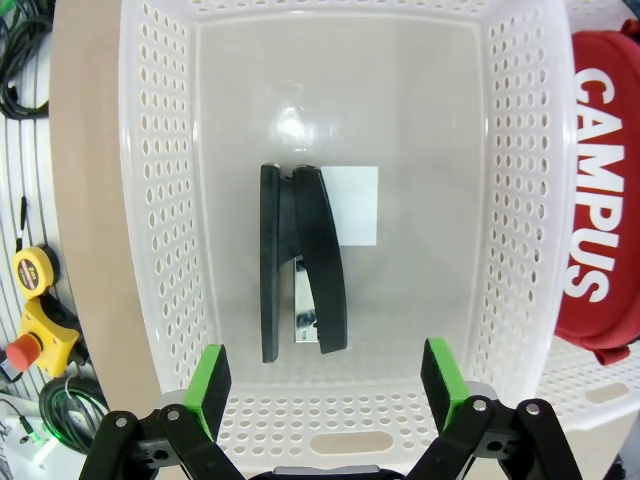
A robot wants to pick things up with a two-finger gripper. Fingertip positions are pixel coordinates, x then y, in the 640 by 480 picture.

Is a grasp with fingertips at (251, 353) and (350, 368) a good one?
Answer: No

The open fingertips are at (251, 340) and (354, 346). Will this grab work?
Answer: No

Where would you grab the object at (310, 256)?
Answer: [[249, 263], [362, 267]]

